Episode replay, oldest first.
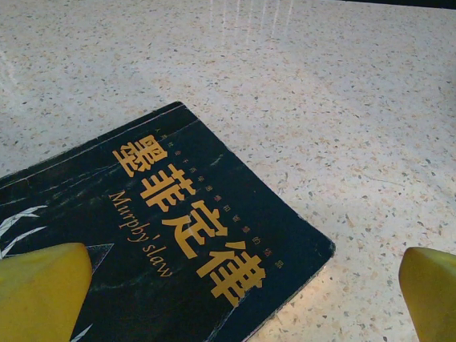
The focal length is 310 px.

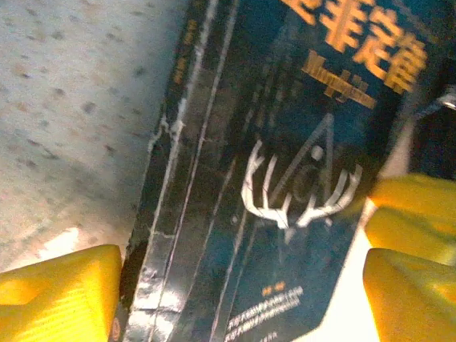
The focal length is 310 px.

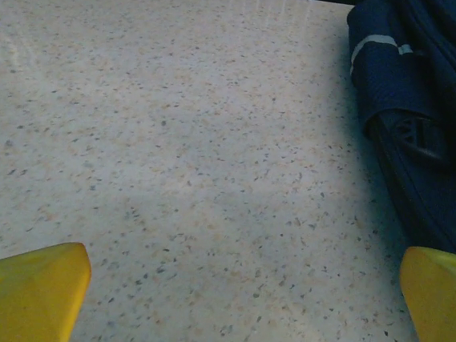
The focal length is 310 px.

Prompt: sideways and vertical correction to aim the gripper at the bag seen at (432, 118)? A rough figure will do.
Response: That's 12 cm to the right and 0 cm up.

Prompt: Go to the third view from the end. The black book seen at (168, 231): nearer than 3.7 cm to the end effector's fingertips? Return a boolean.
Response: false

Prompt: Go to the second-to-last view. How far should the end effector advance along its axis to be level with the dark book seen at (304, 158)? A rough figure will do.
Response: 5 cm along the approach axis.

